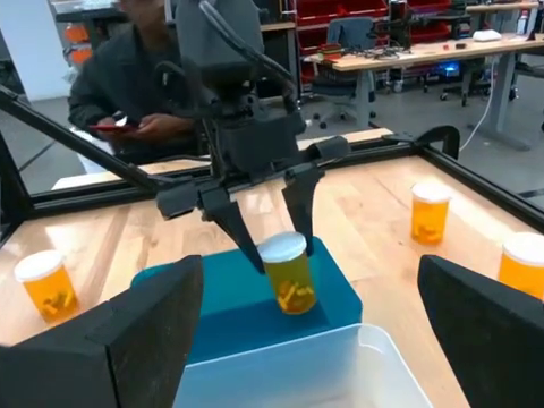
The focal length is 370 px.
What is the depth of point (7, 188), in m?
0.59
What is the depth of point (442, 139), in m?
0.70
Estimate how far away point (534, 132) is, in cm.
299.8
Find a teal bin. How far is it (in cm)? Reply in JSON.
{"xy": [249, 308], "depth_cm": 38.3}
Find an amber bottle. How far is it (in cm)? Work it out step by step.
Location: (290, 272)
Edges: (278, 233), (304, 312)
Apparent span = sqrt((304 - 278)**2 + (312 - 233)**2) = 83 px
Real span ~ 7.8 cm
Distance = focal length * real span / apparent span = 370 * 7.8 / 83 = 34.8 cm
